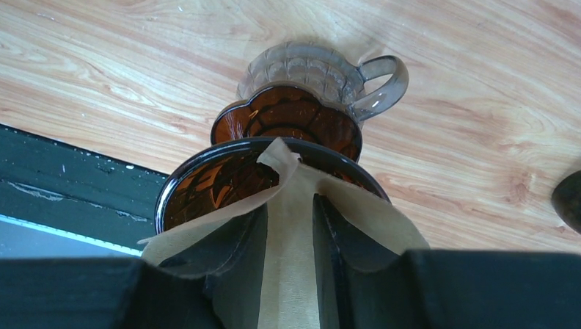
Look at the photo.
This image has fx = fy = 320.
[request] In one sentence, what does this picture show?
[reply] A dark gripper holds a piece of brown paper over a dark-rimmed amber vessel, with a clear glass mug lying or standing just beyond it on a light wood-look surface.
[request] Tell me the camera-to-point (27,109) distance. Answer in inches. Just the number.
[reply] 11.6
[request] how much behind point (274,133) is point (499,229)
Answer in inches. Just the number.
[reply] 6.9
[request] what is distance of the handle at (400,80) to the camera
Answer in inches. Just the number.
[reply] 7.6
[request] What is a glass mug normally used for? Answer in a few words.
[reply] Holding drinks
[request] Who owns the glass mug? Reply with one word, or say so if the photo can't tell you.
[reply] Unknown
